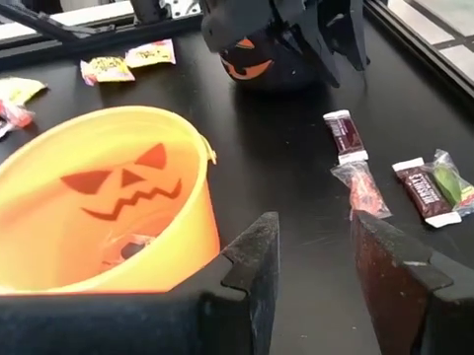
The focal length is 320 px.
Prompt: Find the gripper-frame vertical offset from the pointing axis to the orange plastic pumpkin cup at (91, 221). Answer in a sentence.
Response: The up/down move of the end effector in its own frame that lines it up with the orange plastic pumpkin cup at (91, 221) is 3.1 inches down.

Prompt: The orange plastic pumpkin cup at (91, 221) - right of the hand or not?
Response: No

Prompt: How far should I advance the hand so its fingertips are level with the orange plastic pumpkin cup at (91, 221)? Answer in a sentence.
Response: In the pointing direction, the distance still to close between the jaws and the orange plastic pumpkin cup at (91, 221) is 5.9 inches.

